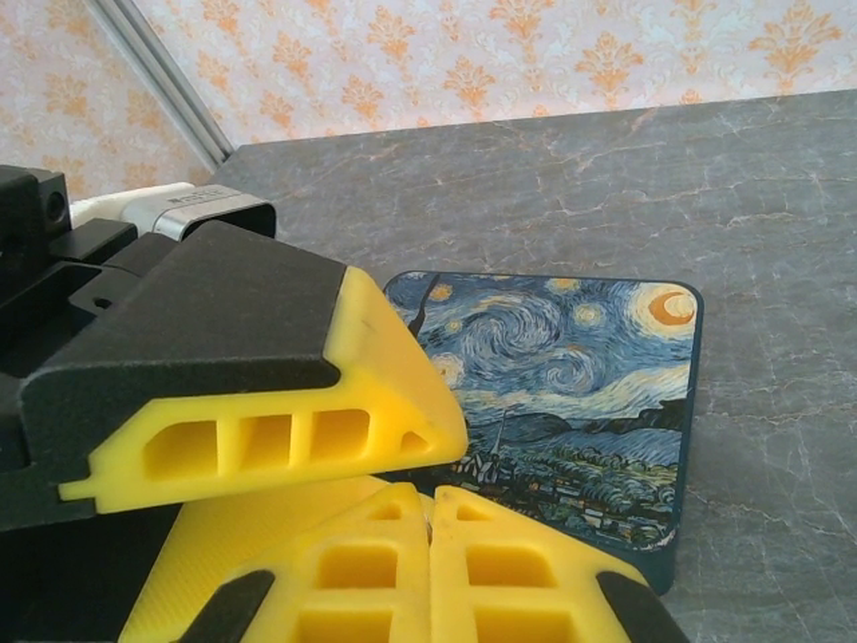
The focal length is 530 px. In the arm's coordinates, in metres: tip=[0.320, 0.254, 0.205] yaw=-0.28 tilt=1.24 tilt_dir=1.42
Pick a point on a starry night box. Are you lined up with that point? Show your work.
Starry night box: at (569, 374)
Spot straight below the gripper: below the image
Gap right in the image ≈ 0.024 m
Gap up in the image ≈ 0.106 m
Image right, in the arm's axes = (cos(yaw), sin(yaw)) = (cos(-0.28), sin(-0.28)) = (0.961, -0.276)
Image up, in the arm's axes = (-sin(yaw), cos(yaw)) = (0.276, 0.961)
Move = gap right × image right + gap up × image up = 0.024 × (0.961, -0.276) + 0.106 × (0.276, 0.961) = (0.052, 0.095) m
New position = tip + move = (0.320, 0.254) + (0.052, 0.095) = (0.372, 0.349) m
Length of the move = √(0.052² + 0.095²) = 0.108 m
Lined up (within 0.02 m)? 0.108 ≥ 0.02, so no
